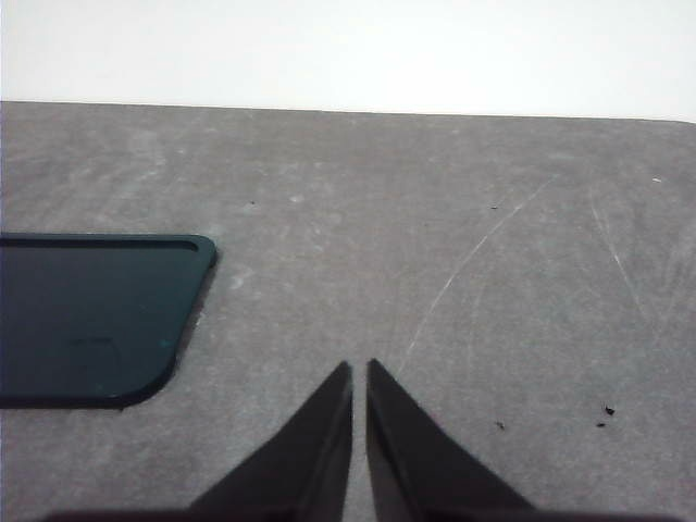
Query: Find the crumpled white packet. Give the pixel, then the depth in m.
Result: I can't tell, because I don't see any crumpled white packet.
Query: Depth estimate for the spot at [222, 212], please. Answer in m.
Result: 0.437 m
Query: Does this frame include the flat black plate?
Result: yes
